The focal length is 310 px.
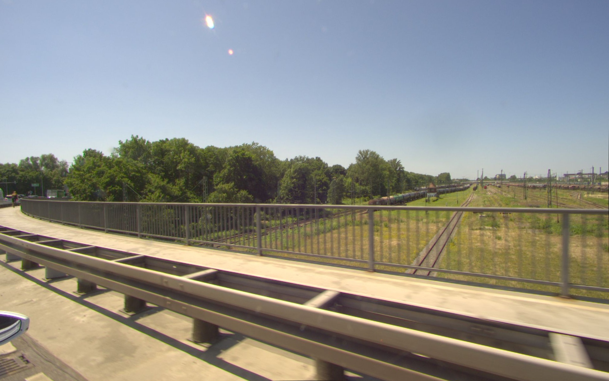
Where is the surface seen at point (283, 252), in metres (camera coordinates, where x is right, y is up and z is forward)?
(-3.12, -7.92, 45.54)

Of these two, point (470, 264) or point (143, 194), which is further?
point (143, 194)

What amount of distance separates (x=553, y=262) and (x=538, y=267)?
10.9 feet

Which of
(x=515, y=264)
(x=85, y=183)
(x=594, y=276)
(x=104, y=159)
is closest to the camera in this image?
(x=594, y=276)

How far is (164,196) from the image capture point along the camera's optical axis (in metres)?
71.0

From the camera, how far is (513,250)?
44.0 meters

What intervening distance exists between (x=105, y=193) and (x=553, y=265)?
248 ft

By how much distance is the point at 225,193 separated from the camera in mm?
70408

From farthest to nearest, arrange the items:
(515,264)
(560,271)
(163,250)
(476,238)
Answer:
(476,238)
(515,264)
(560,271)
(163,250)

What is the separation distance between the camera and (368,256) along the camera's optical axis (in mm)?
41513

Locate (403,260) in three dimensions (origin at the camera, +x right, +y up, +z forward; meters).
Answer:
(12.51, -7.83, 39.58)

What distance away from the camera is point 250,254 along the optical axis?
43.1m

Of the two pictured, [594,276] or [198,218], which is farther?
[594,276]

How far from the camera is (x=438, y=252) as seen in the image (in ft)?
149

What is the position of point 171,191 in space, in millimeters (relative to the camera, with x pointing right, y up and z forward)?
(-31785, 1112, 74184)

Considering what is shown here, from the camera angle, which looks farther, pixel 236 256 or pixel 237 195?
pixel 237 195

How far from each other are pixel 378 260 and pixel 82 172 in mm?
61785

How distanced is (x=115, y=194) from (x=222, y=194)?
21148mm

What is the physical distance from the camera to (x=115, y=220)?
389 inches

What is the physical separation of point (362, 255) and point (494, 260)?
15.9m

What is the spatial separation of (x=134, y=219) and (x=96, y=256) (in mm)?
4865

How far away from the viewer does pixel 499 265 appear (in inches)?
1412

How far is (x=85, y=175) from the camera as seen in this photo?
64824mm
